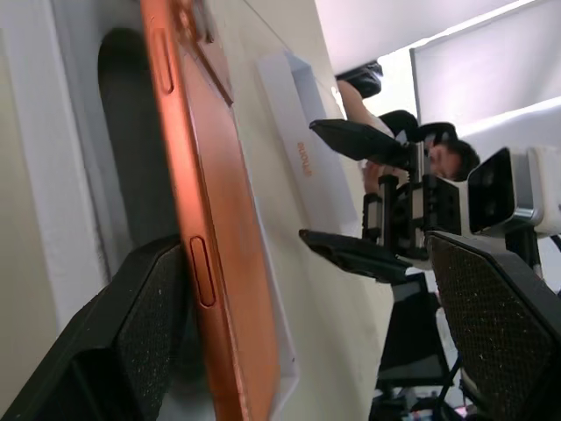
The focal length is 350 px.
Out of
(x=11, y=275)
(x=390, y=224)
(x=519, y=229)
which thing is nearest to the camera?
(x=11, y=275)

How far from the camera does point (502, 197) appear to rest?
7.48 inches

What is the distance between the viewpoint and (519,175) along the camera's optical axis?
187 millimetres

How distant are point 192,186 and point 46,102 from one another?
0.043 meters

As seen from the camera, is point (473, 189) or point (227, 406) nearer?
point (227, 406)

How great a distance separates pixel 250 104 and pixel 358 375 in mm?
275

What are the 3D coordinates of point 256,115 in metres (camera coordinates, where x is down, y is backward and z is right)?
(-0.078, -0.276, -0.020)

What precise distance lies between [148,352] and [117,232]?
0.040 meters

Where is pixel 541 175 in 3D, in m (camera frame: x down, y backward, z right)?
(-0.020, -0.183, 0.140)

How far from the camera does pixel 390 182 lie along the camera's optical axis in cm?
24.7

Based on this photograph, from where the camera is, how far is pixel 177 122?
0.084 m

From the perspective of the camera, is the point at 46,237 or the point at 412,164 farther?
the point at 412,164

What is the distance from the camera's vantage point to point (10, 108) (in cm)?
8.4

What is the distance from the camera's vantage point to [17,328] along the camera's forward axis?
3.11 inches

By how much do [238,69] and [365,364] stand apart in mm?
320

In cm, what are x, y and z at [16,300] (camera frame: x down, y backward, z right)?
(2.0, -8.0, -6.2)

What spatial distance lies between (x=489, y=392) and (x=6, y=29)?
5.47 inches

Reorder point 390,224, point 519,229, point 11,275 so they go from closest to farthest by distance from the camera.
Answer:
1. point 11,275
2. point 519,229
3. point 390,224

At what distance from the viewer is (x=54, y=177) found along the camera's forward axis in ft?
0.278

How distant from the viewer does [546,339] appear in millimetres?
55

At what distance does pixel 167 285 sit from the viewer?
76 mm

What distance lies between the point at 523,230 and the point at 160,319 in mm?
198

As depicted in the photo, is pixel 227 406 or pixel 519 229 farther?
pixel 519 229
